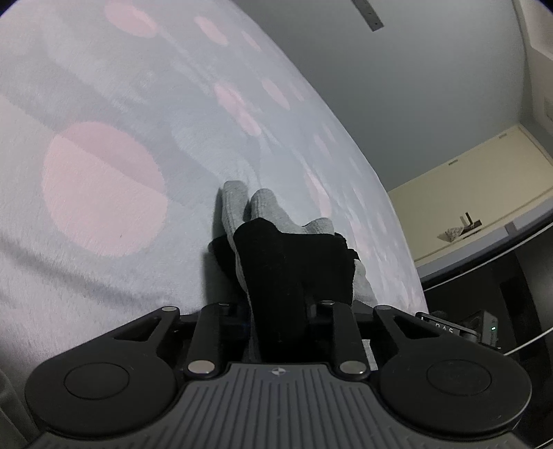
dist the surface at (139, 245) to the surface at (376, 161)?
[A] 217.2 cm [B] 328.0 cm [C] 495.5 cm [D] 143.8 cm
[A]
In this picture, how far from the camera is the surface at (290, 210)?
[A] 25.1 cm [B] 101.7 cm [C] 50.6 cm
[A]
ok so the surface at (385, 161) and the surface at (432, 114), which one is further away from the camera in this shot
[A] the surface at (385, 161) [B] the surface at (432, 114)
[A]
What distance separates the surface at (139, 245) from the camera?
[A] 6.6 cm [B] 3.9 cm [C] 11.1 cm
[C]
Of the surface at (335, 347) and the surface at (376, 161), which sits deeper in the scene?
[A] the surface at (335, 347) [B] the surface at (376, 161)
[B]
Using depth, how far is the surface at (249, 188) from the surface at (335, 347)?
[A] 34.8 cm [B] 74.4 cm [C] 16.3 cm
[C]
